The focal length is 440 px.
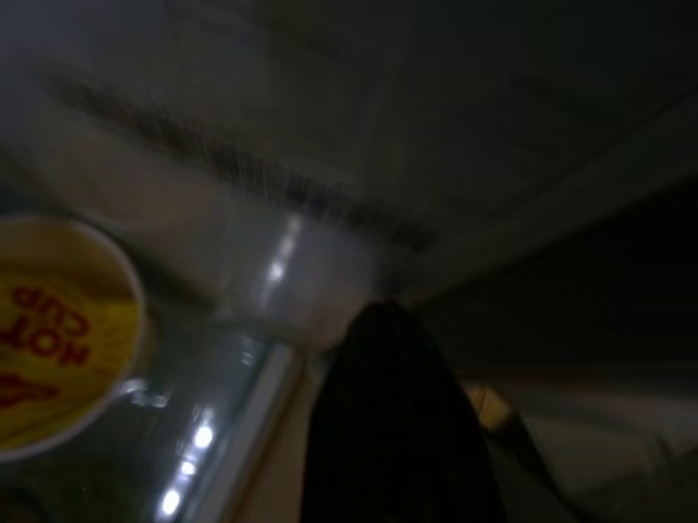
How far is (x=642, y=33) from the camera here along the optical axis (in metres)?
0.054

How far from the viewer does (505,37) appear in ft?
0.195

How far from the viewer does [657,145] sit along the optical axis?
70 mm

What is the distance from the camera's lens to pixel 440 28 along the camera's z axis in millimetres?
60

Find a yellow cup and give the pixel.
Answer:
(60,327)

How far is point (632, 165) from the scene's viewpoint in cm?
7.4

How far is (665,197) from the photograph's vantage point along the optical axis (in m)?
0.077

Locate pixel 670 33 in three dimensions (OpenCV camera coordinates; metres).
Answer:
(0.038, -0.027, 0.051)

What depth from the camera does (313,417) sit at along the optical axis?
81 mm

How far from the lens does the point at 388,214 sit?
0.277 feet

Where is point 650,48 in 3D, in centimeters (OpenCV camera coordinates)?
(4.1, -2.9, 5.9)
